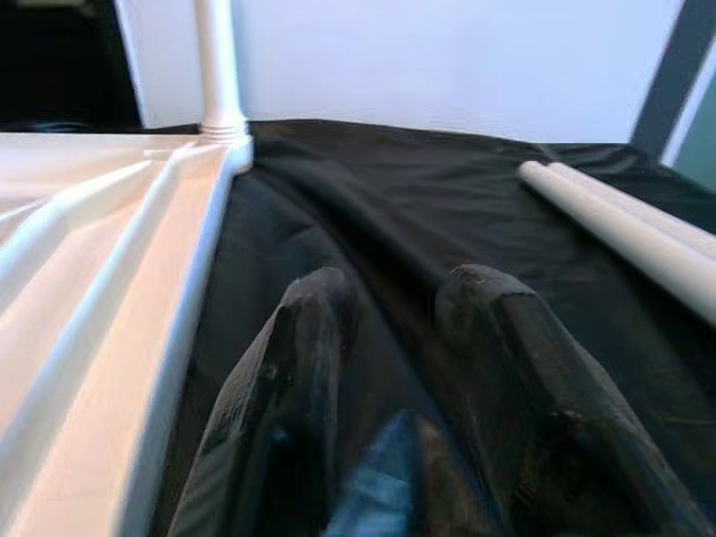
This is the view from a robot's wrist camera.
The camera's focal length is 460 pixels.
A string stretched from point 237,205 to point 355,222 would measure 11.0 cm.
Point 327,309 sits 7.7 cm from the camera.
Seen from the camera, point 85,482 lies at a depth of 15.8 cm.
Between point 366,168 and point 355,222, the one more in the foreground is point 355,222.
